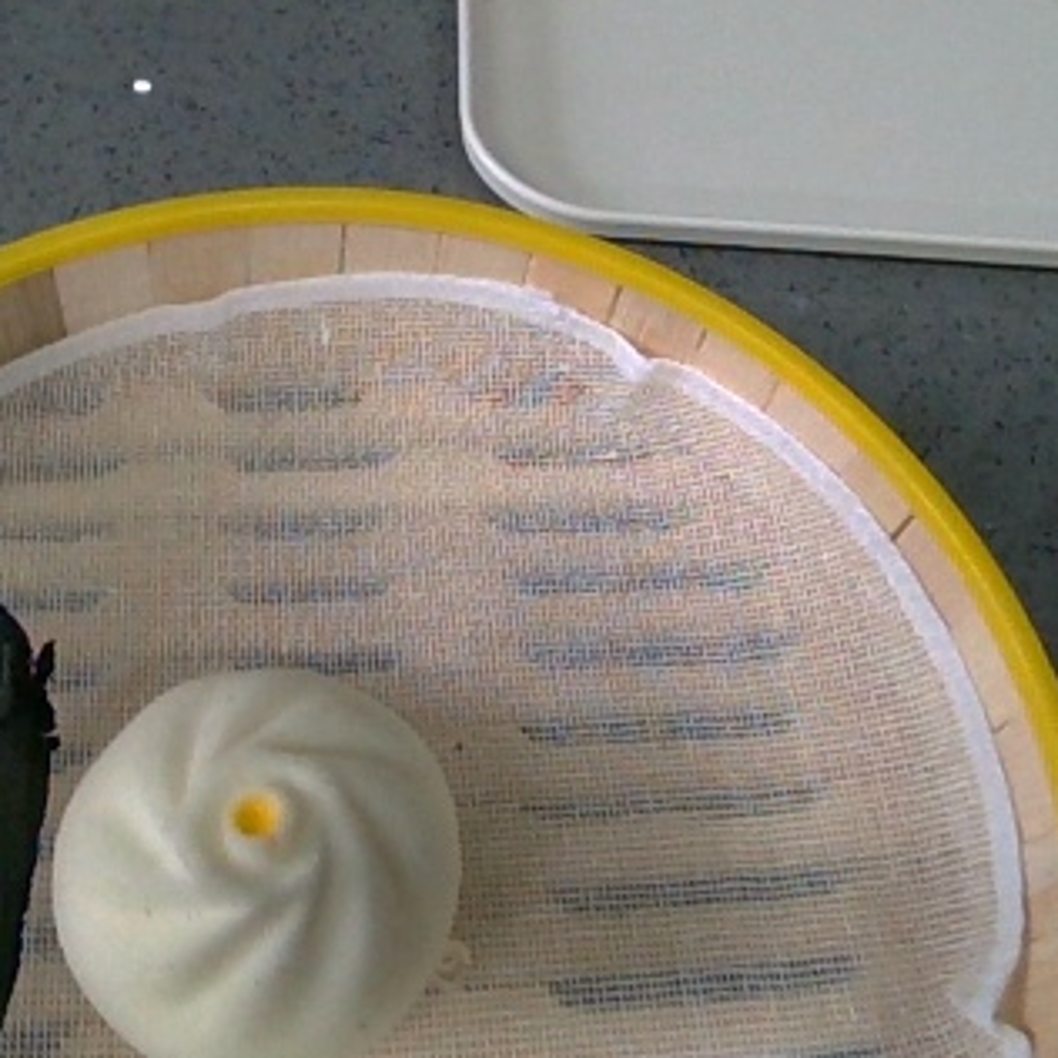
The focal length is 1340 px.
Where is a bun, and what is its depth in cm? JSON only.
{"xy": [256, 872], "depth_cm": 17.3}
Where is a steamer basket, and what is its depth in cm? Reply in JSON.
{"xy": [403, 229], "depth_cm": 24.3}
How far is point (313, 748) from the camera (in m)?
0.186
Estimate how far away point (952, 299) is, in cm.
32.7
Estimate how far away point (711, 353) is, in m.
0.241
